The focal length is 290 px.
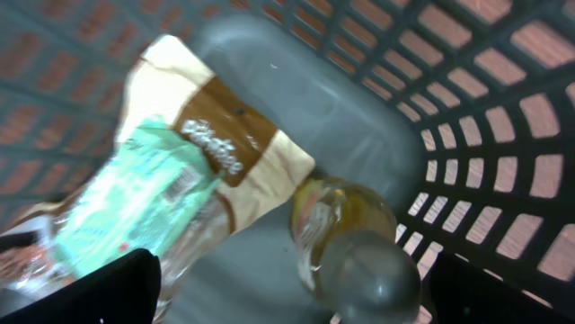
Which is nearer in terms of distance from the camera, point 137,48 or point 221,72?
point 137,48

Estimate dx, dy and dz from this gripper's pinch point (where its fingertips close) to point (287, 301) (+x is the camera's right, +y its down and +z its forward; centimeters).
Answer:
(0.1, 8.8, 16.0)

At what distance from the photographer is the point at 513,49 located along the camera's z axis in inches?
5.05

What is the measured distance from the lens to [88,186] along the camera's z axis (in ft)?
0.68

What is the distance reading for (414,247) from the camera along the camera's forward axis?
0.21m

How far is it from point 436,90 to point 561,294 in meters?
0.12

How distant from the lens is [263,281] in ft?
0.84

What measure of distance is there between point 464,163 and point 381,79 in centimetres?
8.2

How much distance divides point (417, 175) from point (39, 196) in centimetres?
28.9

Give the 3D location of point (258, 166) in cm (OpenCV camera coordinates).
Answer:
(-2.3, 0.3, 22.9)

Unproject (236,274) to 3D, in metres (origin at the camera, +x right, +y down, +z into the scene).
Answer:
(-0.045, 0.098, 0.255)

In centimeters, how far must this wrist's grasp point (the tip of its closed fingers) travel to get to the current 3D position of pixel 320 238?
2.7

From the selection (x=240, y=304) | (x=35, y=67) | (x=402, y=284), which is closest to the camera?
(x=402, y=284)

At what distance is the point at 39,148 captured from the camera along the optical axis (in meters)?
0.18

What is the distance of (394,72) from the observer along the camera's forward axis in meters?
0.20

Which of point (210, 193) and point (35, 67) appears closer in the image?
point (35, 67)

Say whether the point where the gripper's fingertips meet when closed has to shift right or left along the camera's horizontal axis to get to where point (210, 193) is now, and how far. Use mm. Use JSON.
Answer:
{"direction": "left", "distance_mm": 54}

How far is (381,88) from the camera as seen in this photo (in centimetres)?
22.6

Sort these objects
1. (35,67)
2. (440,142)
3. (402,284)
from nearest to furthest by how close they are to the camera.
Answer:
(402,284)
(35,67)
(440,142)

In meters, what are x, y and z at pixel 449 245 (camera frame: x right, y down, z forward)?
(0.099, 0.051, 0.178)

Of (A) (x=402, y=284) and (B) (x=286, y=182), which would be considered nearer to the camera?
(A) (x=402, y=284)

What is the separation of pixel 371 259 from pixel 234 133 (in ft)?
0.51

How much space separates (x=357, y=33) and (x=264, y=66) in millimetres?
96

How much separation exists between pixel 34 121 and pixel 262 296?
0.683 ft

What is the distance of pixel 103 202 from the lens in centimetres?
20.2

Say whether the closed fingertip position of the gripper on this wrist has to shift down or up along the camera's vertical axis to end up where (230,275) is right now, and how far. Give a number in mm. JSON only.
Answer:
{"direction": "down", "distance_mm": 65}

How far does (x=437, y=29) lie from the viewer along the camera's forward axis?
146mm
